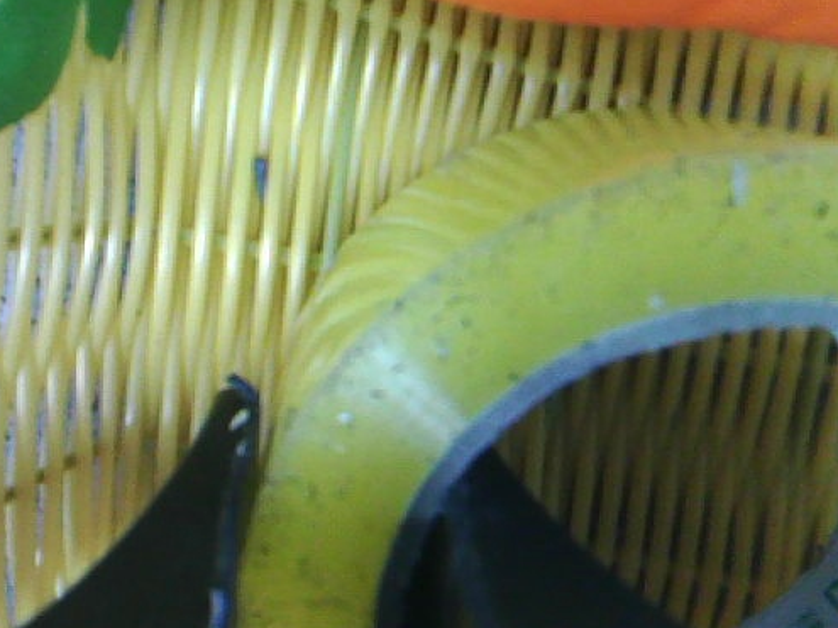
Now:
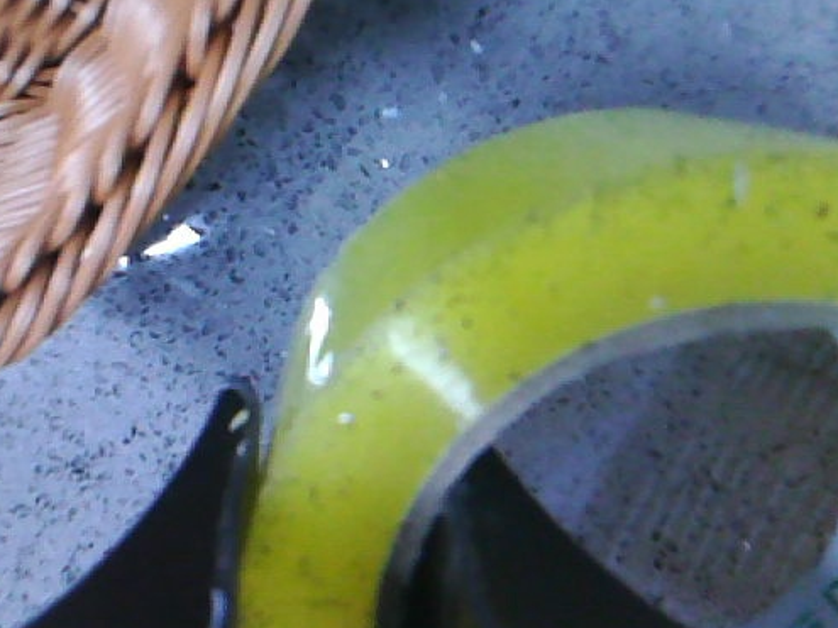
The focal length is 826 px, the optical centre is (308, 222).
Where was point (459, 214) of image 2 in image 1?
moved
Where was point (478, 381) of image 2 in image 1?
moved
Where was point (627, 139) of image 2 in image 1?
moved
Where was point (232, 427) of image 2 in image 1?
on the gripper
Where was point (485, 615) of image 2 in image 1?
on the gripper
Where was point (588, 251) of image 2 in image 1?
moved
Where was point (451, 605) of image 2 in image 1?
on the gripper
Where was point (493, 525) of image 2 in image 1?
on the gripper
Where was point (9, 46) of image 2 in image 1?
out of view
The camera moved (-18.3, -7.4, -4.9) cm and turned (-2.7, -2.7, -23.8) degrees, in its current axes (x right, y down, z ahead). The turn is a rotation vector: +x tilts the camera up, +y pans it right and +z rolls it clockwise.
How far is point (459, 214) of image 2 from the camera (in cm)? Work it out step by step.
Match in image 1: it moved, so can't triangulate
Depth by eye: about 8.8 cm
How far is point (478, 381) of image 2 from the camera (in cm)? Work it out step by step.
Match in image 1: it moved, so can't triangulate
Depth by eye: about 7.9 cm
